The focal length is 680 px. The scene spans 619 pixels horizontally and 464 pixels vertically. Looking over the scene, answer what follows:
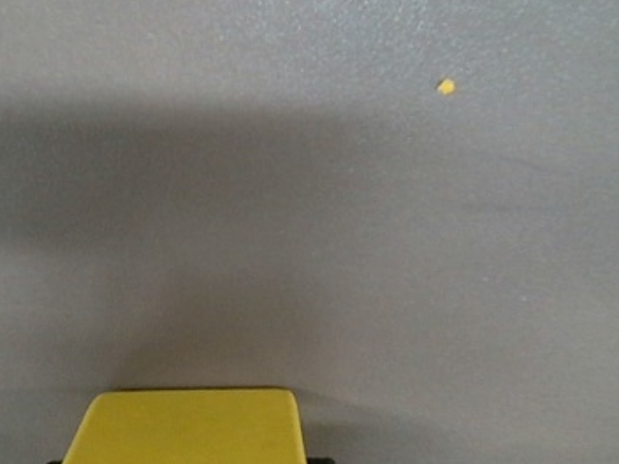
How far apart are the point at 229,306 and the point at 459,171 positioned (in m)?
0.06

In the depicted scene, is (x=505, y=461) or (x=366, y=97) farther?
(x=505, y=461)

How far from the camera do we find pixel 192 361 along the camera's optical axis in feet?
0.50

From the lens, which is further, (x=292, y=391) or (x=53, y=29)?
(x=292, y=391)

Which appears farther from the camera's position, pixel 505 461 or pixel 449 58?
pixel 505 461

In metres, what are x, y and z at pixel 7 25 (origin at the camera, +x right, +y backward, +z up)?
(-0.061, -0.133, 0.042)

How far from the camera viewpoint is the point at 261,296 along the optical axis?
0.15m

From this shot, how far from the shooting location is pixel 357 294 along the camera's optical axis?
0.497 ft

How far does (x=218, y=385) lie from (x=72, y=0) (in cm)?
8.9

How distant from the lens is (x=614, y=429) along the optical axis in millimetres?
163

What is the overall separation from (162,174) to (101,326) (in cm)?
3.7

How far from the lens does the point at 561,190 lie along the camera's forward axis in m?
0.15

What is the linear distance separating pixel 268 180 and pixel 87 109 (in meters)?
0.04

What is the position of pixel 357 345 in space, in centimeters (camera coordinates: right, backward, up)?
(1.0, -15.4, -2.5)

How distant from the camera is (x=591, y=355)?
0.16 m

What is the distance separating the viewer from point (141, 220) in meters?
0.14

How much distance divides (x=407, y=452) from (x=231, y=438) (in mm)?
47

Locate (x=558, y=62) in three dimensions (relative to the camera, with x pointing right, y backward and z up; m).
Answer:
(0.050, -0.144, 0.034)

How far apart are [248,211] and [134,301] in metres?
0.03

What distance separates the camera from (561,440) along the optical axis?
0.16 m

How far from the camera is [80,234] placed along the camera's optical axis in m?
0.14
